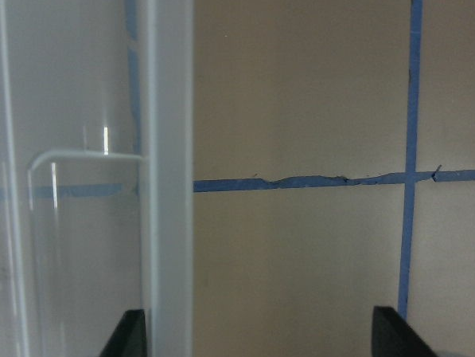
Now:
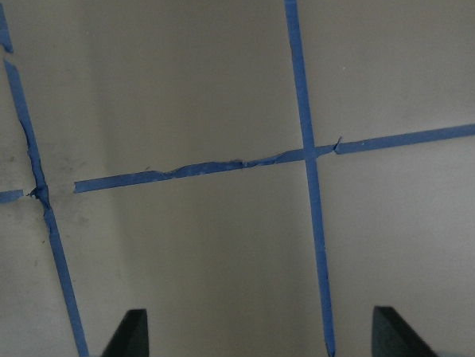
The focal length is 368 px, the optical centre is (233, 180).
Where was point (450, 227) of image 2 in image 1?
out of view
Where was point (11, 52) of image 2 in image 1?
[136, 39]
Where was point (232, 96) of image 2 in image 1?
[348, 113]
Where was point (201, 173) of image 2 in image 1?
[306, 186]
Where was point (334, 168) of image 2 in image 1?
[430, 194]
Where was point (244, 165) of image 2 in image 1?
[348, 182]
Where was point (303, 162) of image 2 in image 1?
[403, 185]
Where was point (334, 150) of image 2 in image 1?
[432, 177]
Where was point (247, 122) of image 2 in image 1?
[358, 141]
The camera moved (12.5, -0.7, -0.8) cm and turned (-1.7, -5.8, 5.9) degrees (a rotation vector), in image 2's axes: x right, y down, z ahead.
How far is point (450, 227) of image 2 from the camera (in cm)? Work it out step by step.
Same point in image 1: out of view, so can't triangulate
Estimated depth ~ 34.1 cm
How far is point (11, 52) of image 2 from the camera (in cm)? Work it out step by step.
Same point in image 1: (136, 39)
Lens distortion: small
Without the rotation = (136, 39) rotated by (1.7, 5.8, -5.9) degrees = (160, 39)
Shift in x = 160 - 11 = 149 px
Pixels from centre = 160 - 233 = -73 px
Depth = (focal length * move right - pixels from centre * move ahead) / shift = (368 * 12.5 - (-73) * (-0.8)) / 149 = (4600 - 58.4) / 149 = 4541.6 / 149 = 30.5 cm
